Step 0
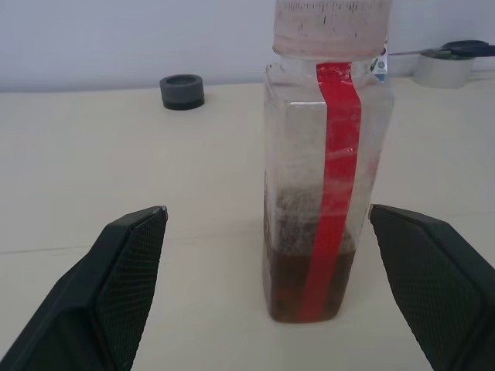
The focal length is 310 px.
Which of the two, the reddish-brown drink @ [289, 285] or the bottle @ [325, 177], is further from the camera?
the reddish-brown drink

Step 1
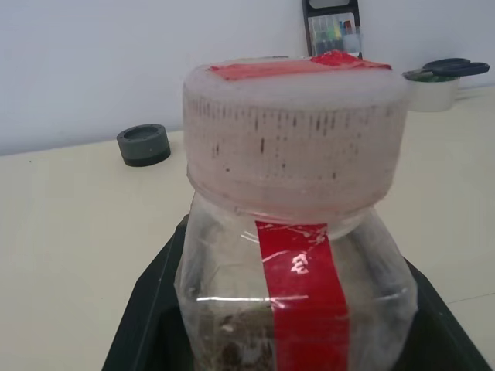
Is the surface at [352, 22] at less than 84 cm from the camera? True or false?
true

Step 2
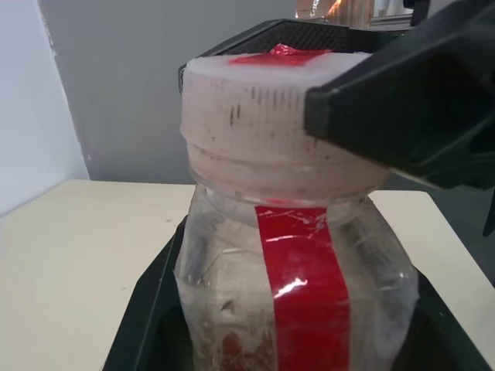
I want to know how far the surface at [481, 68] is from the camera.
5.7 cm

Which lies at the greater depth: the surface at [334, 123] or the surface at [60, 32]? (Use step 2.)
the surface at [60, 32]

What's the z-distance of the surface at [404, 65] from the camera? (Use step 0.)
53.9 cm

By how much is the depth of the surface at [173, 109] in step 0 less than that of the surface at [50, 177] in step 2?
23.7 cm

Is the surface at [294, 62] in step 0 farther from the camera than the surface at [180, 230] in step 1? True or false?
true

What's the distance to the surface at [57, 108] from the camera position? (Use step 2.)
68.4 cm

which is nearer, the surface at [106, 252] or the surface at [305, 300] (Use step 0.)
the surface at [106, 252]

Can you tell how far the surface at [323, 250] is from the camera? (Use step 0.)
14.1 cm

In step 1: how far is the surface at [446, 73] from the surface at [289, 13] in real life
24.8 cm

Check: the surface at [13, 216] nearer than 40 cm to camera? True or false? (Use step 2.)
false

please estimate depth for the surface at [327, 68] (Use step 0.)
10.9 cm

